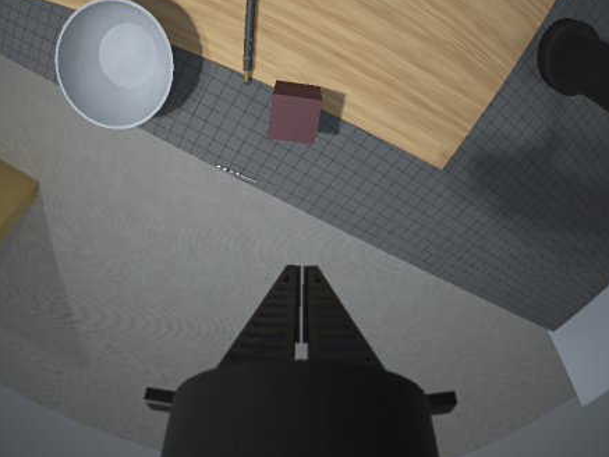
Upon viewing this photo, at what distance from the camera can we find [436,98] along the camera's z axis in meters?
0.347

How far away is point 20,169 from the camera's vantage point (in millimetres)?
1170

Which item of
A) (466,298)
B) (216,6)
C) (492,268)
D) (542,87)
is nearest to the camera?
(216,6)

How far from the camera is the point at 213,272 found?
151.4 centimetres

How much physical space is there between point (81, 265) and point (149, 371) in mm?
992

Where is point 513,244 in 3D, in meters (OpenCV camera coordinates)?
(0.315, 0.030, 0.486)

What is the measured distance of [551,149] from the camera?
384 millimetres

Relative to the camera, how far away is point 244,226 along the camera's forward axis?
135.4 centimetres

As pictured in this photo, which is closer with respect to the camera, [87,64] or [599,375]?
[87,64]

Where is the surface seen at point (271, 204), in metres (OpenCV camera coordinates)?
(-0.119, -0.087, 1.289)

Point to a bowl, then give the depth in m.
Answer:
(114,63), 0.312 m

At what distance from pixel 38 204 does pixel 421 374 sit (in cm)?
234.6

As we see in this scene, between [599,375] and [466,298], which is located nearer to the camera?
[599,375]

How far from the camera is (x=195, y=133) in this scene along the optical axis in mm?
372

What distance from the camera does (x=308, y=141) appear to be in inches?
13.06

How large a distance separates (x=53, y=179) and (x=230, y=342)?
119.3cm

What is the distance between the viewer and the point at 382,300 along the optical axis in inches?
64.72

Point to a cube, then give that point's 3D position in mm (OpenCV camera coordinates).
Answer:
(294, 112), at (-9, -104, 313)

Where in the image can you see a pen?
[250, 14]

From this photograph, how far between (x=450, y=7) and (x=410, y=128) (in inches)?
5.42
